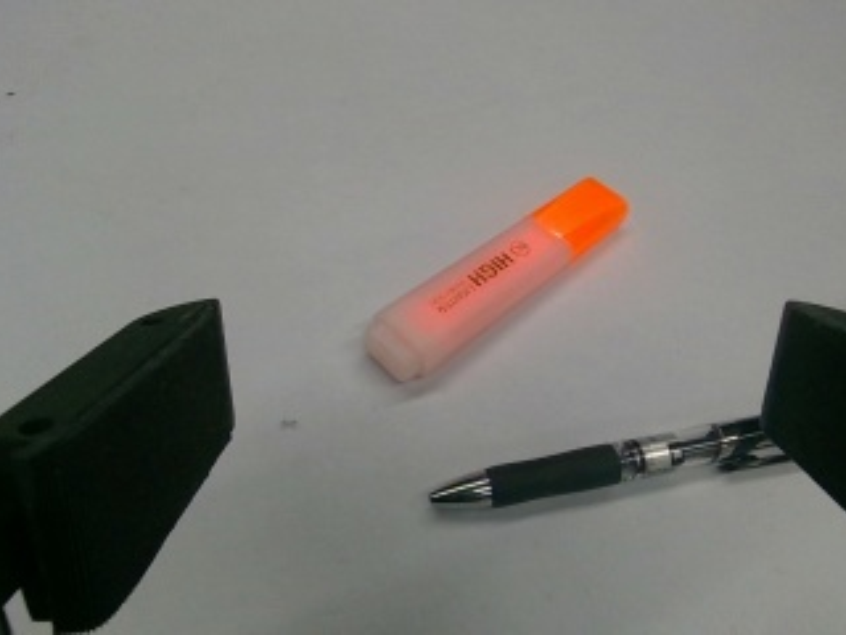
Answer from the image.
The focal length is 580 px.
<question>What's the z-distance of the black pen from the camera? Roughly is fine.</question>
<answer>Approximately 0.18 metres</answer>
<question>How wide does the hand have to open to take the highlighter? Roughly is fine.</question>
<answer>Approximately 0.02 metres</answer>
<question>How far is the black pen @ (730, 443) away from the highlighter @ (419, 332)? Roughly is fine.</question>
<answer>Approximately 0.10 metres</answer>
